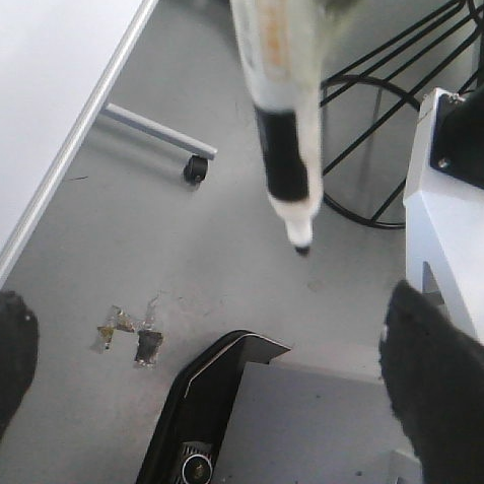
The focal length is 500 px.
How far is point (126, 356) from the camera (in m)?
0.996
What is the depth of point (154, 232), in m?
1.118
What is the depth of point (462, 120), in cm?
39.2
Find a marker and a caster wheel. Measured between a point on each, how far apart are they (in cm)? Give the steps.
Marker: at (285, 128), depth ≈ 11.8 cm
Caster wheel: at (194, 171), depth ≈ 116.0 cm
Difference across the image ≈ 10.4 cm
Depth difference = 116.0 - 11.8 = 104.2 cm
Distance = sqrt(difference across the image^2 + depth difference^2) = sqrt(10.4^2 + 104.2^2) = 104.7 cm
